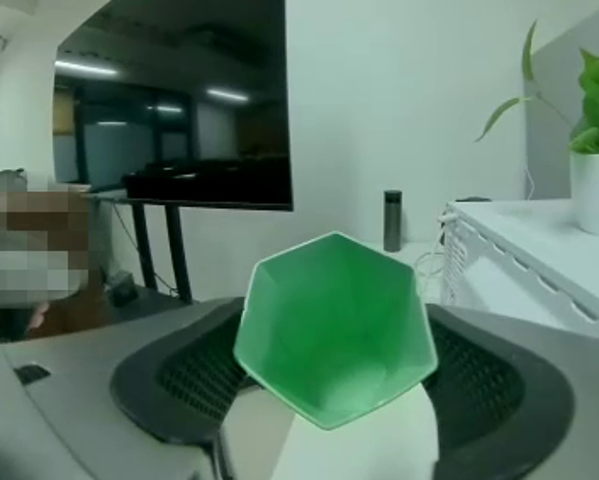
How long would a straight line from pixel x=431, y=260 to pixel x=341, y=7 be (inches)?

Roughly 41.0 inches.

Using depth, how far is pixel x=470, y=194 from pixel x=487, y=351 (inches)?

Roughly 39.8 inches.

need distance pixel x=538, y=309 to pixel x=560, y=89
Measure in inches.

Roughly 31.8 inches.

